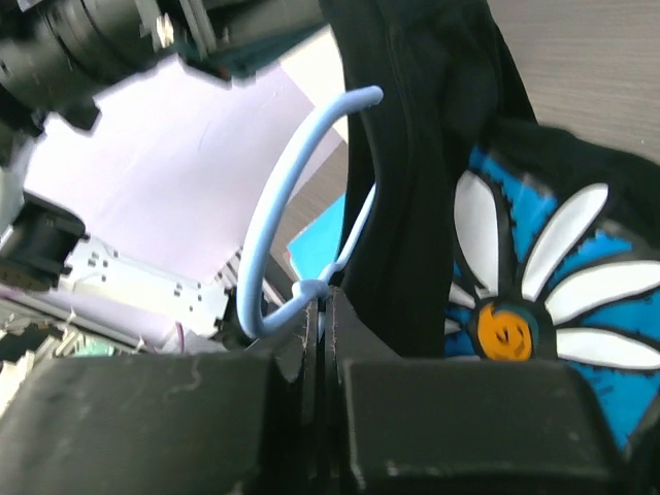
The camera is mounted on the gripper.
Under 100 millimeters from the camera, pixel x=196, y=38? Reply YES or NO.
NO
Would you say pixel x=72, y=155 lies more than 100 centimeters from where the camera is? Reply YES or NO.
NO
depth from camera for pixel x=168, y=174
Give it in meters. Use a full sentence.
Measured from the camera, pixel x=168, y=174 is 0.753 meters away.
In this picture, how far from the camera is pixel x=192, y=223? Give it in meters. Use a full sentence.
The range from the camera to pixel x=192, y=223 is 0.818 meters.
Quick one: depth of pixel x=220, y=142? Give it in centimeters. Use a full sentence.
Pixel x=220, y=142 lies at roughly 77.4 centimeters from the camera.
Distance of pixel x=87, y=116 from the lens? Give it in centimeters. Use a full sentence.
The z-distance from the camera to pixel x=87, y=116 is 26.8 centimeters.
